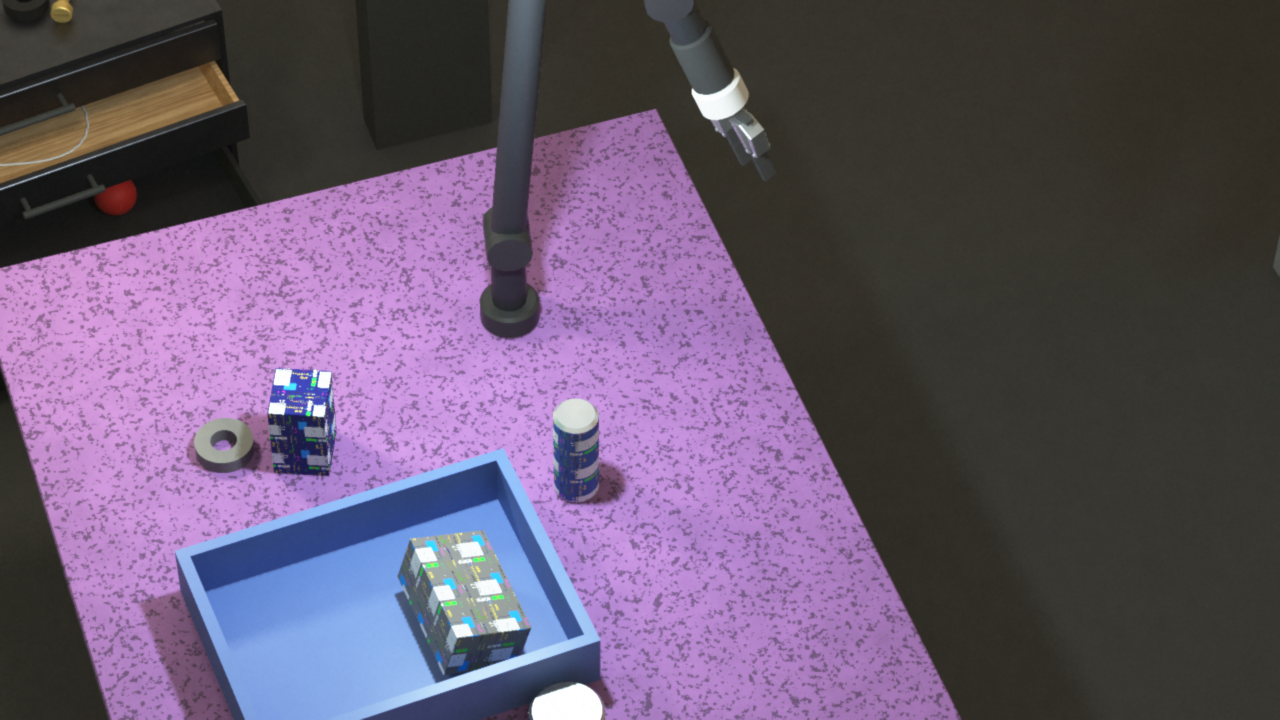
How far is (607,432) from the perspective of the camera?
4231 mm

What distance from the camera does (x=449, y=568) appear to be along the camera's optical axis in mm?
3991

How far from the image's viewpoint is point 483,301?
4322mm

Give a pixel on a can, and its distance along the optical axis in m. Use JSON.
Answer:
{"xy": [576, 450], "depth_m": 4.084}

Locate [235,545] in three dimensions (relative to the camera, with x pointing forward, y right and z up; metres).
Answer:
(4.027, -0.461, -0.211)

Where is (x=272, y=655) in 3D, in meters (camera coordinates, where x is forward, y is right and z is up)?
(4.007, -0.417, -0.335)

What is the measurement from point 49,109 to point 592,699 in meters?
1.48

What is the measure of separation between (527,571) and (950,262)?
1.37m

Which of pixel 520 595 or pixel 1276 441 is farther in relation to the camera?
pixel 1276 441

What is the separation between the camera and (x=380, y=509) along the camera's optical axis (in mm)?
4085

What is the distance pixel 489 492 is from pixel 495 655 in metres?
0.25

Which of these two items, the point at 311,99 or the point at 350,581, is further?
the point at 311,99

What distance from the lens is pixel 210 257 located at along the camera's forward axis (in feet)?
14.48

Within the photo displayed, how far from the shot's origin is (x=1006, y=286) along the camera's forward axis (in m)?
5.23

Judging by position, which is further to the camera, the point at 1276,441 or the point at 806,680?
the point at 1276,441

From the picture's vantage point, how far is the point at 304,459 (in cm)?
416.2

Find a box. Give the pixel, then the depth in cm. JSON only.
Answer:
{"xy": [302, 421], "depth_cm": 411.0}

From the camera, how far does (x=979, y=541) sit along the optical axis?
16.120ft

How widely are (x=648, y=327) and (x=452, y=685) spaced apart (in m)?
0.64
